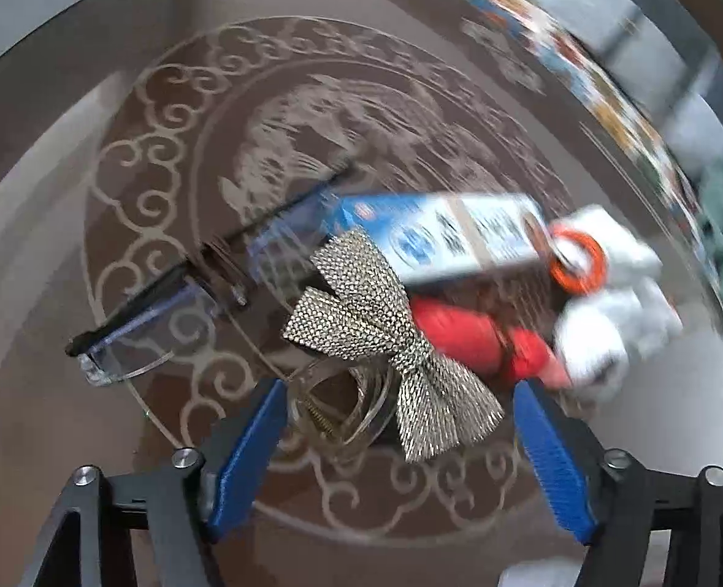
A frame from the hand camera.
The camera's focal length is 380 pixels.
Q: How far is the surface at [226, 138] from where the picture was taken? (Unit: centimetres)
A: 16.9
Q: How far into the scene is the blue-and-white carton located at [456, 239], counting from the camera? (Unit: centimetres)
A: 17.3
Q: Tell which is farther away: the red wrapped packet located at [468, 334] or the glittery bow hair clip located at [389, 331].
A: red wrapped packet
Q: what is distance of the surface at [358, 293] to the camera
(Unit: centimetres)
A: 11.6
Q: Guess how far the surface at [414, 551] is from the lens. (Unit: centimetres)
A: 14.5
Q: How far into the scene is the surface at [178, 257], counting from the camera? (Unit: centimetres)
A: 14.5
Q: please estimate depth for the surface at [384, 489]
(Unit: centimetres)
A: 15.1
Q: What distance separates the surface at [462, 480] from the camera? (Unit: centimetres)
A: 16.6
